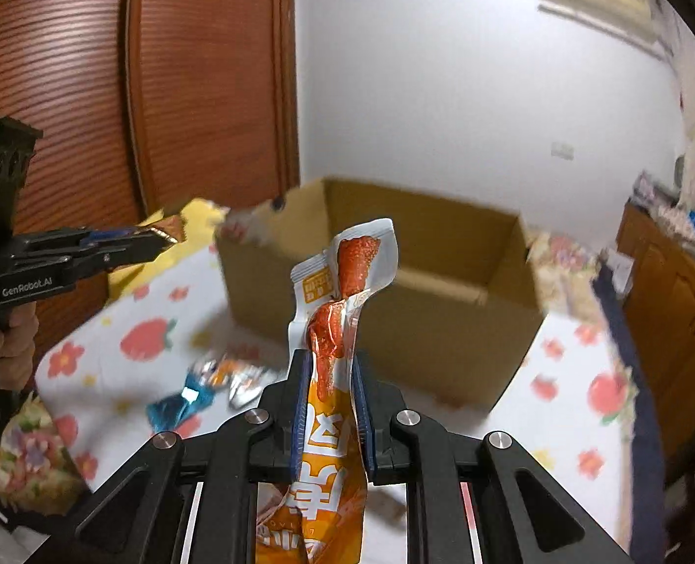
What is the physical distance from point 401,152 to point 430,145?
0.717 feet

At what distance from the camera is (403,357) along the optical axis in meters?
0.256

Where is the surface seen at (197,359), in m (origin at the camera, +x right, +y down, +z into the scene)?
(-0.163, 0.086, 0.295)

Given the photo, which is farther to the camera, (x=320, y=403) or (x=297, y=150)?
(x=297, y=150)

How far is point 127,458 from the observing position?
0.596 ft

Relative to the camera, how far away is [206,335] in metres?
0.326

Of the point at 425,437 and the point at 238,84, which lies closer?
the point at 425,437

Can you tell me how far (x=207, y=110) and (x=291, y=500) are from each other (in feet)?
3.543

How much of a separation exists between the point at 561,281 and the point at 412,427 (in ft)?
3.855

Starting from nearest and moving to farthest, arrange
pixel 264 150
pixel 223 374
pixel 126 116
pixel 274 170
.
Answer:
pixel 223 374
pixel 126 116
pixel 264 150
pixel 274 170

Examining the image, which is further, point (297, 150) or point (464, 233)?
point (297, 150)

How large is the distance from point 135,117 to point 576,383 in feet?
3.515

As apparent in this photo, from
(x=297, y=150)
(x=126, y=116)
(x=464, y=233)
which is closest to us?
(x=464, y=233)

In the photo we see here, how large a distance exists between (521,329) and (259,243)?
22.3cm

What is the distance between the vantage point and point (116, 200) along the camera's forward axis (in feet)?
2.142

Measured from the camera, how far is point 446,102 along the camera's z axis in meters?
1.651

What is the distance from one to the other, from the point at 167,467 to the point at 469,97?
2123mm

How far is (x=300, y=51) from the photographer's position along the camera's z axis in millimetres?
1797

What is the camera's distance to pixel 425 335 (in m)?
0.231

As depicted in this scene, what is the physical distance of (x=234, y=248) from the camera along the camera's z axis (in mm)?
272

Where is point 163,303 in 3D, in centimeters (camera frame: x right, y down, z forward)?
(-25.9, 3.1, 37.0)

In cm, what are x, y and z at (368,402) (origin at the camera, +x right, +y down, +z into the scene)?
(0.7, 3.7, 8.7)

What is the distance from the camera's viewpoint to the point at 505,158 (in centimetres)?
168.5
